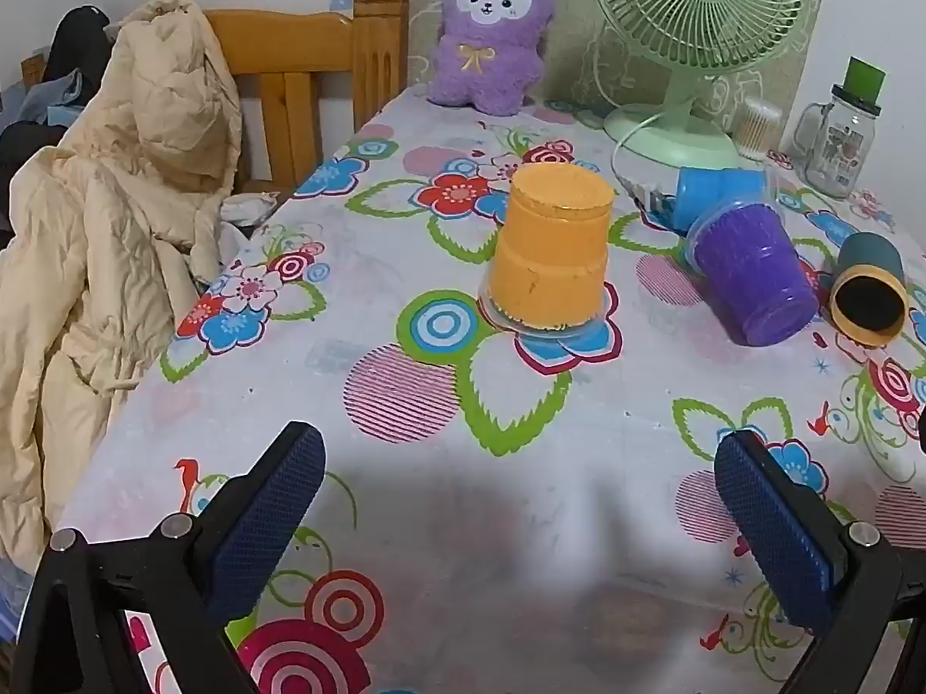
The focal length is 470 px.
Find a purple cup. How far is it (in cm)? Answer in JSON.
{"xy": [738, 245], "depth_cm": 27.0}
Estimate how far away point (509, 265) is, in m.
0.247
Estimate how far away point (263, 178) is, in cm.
72.2
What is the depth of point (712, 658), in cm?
13.2
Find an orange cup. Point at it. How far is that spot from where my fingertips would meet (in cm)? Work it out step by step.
Where the fingertips would meet: pixel (515, 414), depth ≈ 13.1 cm
Orange cup: pixel (551, 256), depth ≈ 23.3 cm
Ahead = object depth - fingertip depth = 23.3 - 13.1 = 10.2 cm
Right of the fingertips ≈ 1.8 cm
Down from the fingertips ≈ -5.2 cm
Total distance = √(ahead² + right² + down²) = √(10.2² + 1.8² + (-5.2)²) = 11.6 cm
